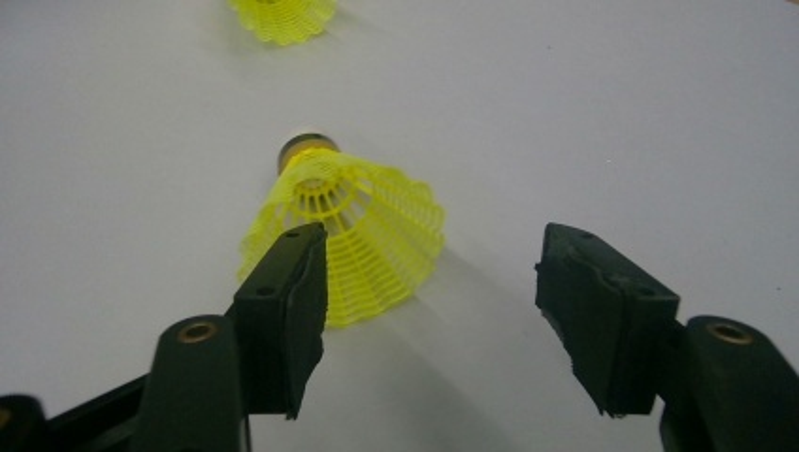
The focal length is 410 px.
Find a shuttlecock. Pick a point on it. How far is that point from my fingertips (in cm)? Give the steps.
Where the fingertips would meet: pixel (430, 257), depth ≈ 11.2 cm
Shuttlecock: pixel (283, 21), depth ≈ 24.6 cm
Forward = object depth − fingertip depth = 24.6 − 11.2 = 13.4 cm
Right of the fingertips ≈ -7.8 cm
Down from the fingertips ≈ -13.2 cm
Total distance = √(forward² + right² + down²) = √(13.4² + (-7.8)² + (-13.2)²) = 20.4 cm
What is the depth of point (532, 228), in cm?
17.1
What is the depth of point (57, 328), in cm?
14.1
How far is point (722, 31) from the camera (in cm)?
26.5
